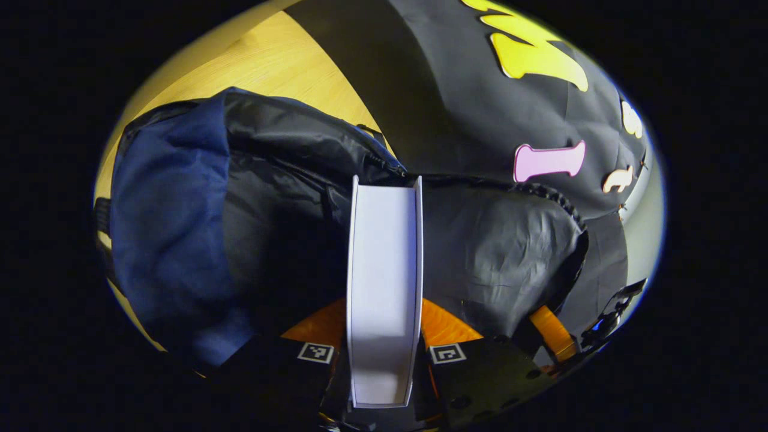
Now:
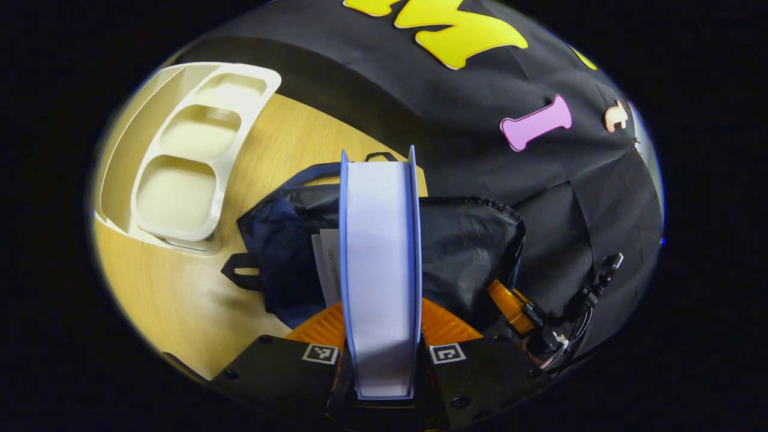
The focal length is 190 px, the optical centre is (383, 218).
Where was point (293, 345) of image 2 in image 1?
on the gripper
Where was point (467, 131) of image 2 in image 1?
[479, 141]
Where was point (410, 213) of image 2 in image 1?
moved
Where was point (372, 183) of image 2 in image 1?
moved
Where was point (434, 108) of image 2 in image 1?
[463, 102]
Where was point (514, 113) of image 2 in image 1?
[535, 142]
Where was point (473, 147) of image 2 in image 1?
[473, 161]
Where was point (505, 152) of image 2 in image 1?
[502, 177]
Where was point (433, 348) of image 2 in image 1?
on the gripper
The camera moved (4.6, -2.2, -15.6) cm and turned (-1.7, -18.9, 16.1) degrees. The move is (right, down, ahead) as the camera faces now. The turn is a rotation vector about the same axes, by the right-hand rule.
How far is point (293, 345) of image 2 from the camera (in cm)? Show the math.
Match in image 1: it moves with the camera, so can't triangulate
Depth by eye ≈ 6.3 cm
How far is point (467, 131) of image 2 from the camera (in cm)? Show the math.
Match in image 1: (479, 141)
Lens distortion: too large to triangulate
Depth by eye ≈ 46.5 cm
